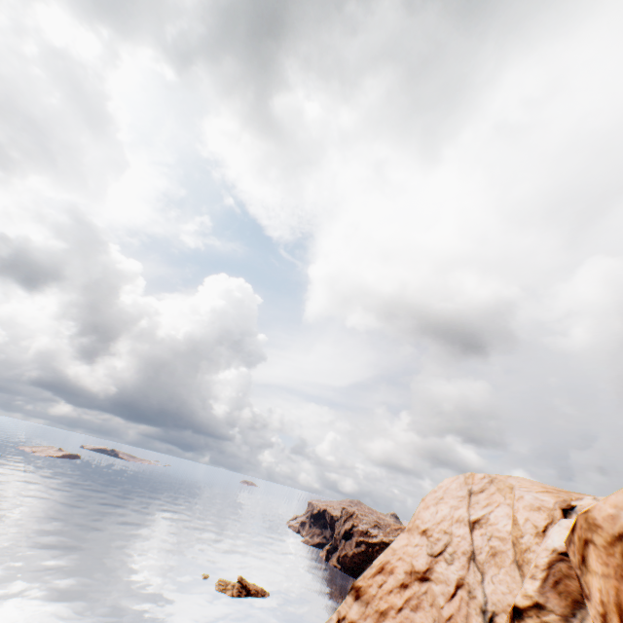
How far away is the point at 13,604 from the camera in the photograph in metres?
38.8

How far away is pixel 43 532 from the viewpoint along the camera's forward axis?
206 ft

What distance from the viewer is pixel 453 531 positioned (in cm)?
3794

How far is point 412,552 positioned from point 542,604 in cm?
3077

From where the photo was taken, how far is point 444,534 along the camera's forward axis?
3859 centimetres

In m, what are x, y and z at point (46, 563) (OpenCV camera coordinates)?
(-43.64, 41.40, 51.25)

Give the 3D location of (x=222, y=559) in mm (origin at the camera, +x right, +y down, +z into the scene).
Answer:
(-21177, 58903, 74062)

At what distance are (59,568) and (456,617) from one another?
59610 mm

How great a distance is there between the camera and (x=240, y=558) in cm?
7806

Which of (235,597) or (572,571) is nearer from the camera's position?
(572,571)

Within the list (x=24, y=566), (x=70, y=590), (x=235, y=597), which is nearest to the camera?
(x=70, y=590)

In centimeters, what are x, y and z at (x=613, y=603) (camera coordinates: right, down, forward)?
(916, 883, 944)

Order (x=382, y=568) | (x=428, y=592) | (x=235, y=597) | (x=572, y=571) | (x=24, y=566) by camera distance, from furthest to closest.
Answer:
1. (x=235, y=597)
2. (x=24, y=566)
3. (x=382, y=568)
4. (x=428, y=592)
5. (x=572, y=571)

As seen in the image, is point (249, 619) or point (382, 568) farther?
point (249, 619)

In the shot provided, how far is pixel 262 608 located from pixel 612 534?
65.8 metres

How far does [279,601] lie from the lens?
59.4 meters

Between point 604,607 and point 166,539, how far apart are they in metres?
94.8

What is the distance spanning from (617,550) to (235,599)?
222 feet

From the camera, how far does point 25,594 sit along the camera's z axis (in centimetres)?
4162

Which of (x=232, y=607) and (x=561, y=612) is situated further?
(x=232, y=607)

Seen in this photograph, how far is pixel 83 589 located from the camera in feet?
152

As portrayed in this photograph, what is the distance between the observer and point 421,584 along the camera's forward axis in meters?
36.2

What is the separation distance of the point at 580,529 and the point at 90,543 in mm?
85611
